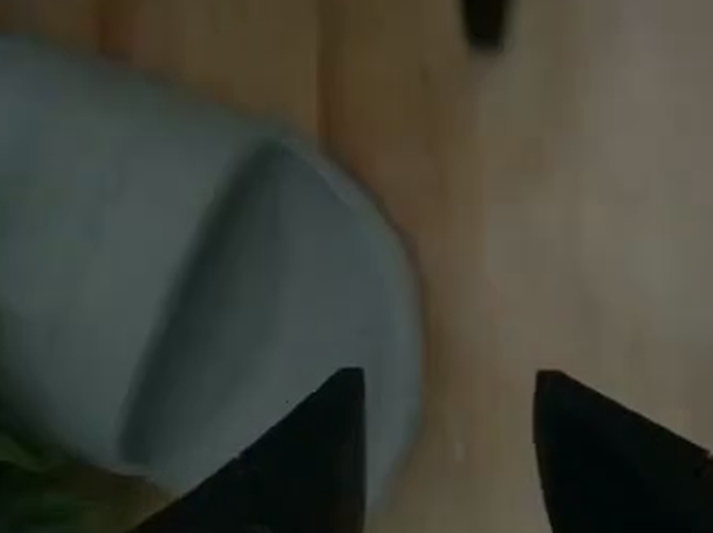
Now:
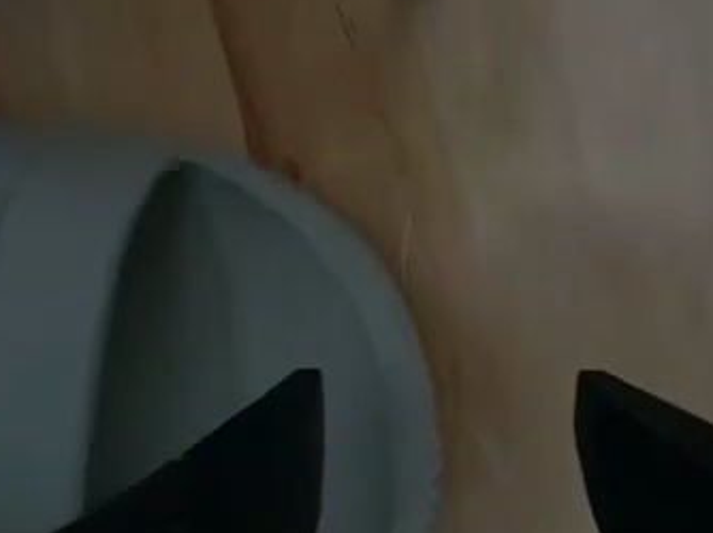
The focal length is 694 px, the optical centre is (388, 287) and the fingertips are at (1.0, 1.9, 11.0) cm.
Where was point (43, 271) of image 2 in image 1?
[152, 203]
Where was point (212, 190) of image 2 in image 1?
[290, 168]
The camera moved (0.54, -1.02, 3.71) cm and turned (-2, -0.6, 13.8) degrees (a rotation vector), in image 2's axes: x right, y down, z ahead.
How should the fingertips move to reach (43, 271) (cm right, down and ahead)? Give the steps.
Same point in image 1: (152, 203)
Lens distortion: small
Without the rotation = (152, 203) rotated by (2, 0.6, -13.8) degrees = (143, 237)
Shift in x = 143 - 43 = 100 px
Pixels from centre = 143 - 388 = -245 px
Depth = (focal length × move right - pixels from centre × move ahead) / shift = (694 × 0.54 - (-245) × 3.71) / 100 = (374.76 - (-908.95)) / 100 = 1283.71 / 100 = 12.8 cm
Right of the camera = (x - centre x) × depth / focal length = (43 - 388) × 12.8 / 694 = -6.4 cm
Down from the camera = (y - centre y) × depth / focal length = (271 - 287) × 12.8 / 694 = -0.3 cm
Offset = (right, down, depth) - fingertips = (-6.4, -0.3, 12.8) - (1.0, 1.9, 11.0) = (-7.4, -2.2, 1.8) cm
Between the fingers? no
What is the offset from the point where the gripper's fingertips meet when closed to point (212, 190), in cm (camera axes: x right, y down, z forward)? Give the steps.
Same point in image 1: (290, 168)
Lens distortion: small
Without the rotation = (290, 168) rotated by (2, 0.6, -13.8) degrees = (268, 169)
Shift in x = 268 - 212 = 56 px
Pixels from centre = 268 - 388 = -120 px
Depth = (focal length × move right - pixels from centre × move ahead) / shift = (694 × 0.54 - (-120) × 3.71) / 56 = (374.76 - (-445.2)) / 56 = 819.96 / 56 = 14.6 cm
Right of the camera = (x - centre x) × depth / focal length = (212 - 388) × 14.6 / 694 = -3.7 cm
Down from the camera = (y - centre y) × depth / focal length = (190 - 287) × 14.6 / 694 = -2.0 cm
Offset = (right, down, depth) - fingertips = (-3.7, -2.0, 14.6) - (1.0, 1.9, 11.0) = (-4.7, -3.9, 3.6) cm
Between the fingers? no
